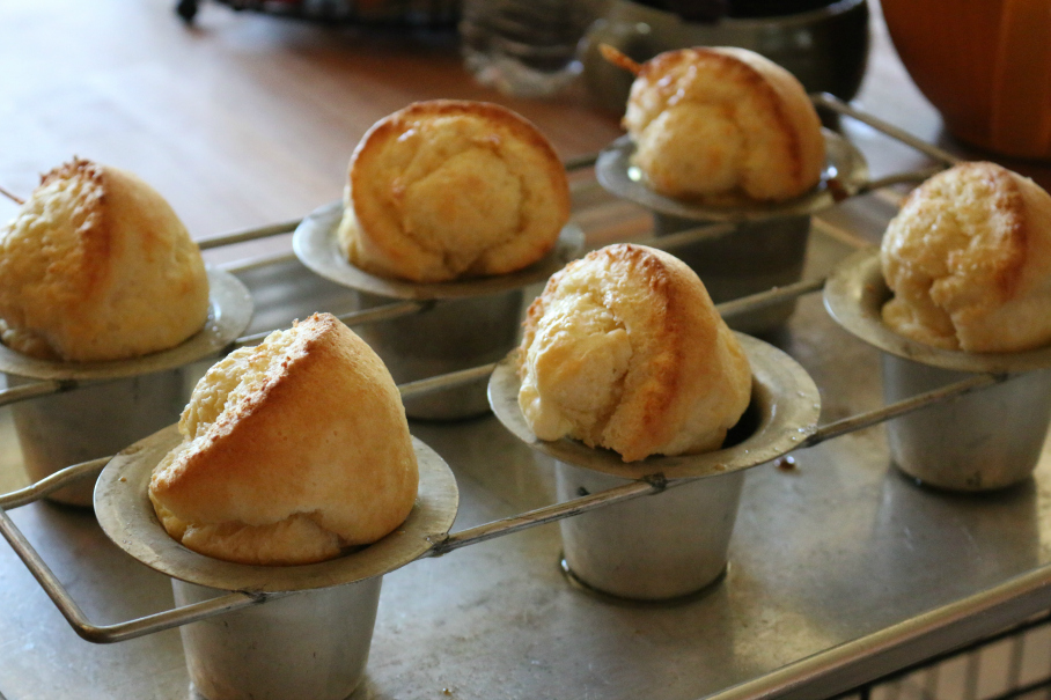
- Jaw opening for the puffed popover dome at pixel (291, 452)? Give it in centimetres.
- 6.9 cm.
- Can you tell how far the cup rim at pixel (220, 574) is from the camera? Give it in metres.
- 0.447 m.
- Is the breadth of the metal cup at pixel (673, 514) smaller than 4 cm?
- No.
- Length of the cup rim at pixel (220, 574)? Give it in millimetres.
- 89 mm.
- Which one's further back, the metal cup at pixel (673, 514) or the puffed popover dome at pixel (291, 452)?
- The metal cup.
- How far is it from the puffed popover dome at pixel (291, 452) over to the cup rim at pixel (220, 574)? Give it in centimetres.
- 3.5 cm.
